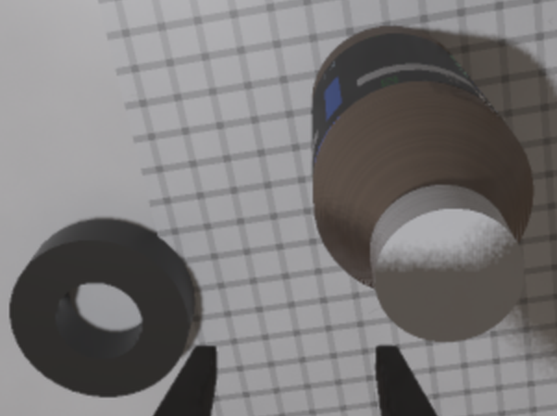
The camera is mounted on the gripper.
**Question:** So how far away from us is the bottle at <419, 183> in this picture?
[A] 29.9 cm
[B] 17.6 cm
[C] 10.3 cm
**Answer:** [B] 17.6 cm

**Question:** So how far away from us is the spot at <457, 248> in this picture?
[A] 39.3 cm
[B] 25.3 cm
[C] 61.2 cm
[D] 16.2 cm
**Answer:** [D] 16.2 cm

**Question:** So how far away from us is the spot at <469, 244> in this picture?
[A] 8.3 cm
[B] 16.2 cm
[C] 31.5 cm
[D] 61.1 cm
**Answer:** [B] 16.2 cm

**Question:** So how far away from us is the spot at <93, 367> in this picture?
[A] 31.2 cm
[B] 53.0 cm
**Answer:** [A] 31.2 cm

**Question:** So how far away from us is the spot at <272, 379> in this picture?
[A] 47.1 cm
[B] 33.5 cm
**Answer:** [B] 33.5 cm

**Question:** So how far away from us is the spot at <143, 183> in this picture?
[A] 30.6 cm
[B] 8.7 cm
[C] 16.3 cm
**Answer:** [A] 30.6 cm

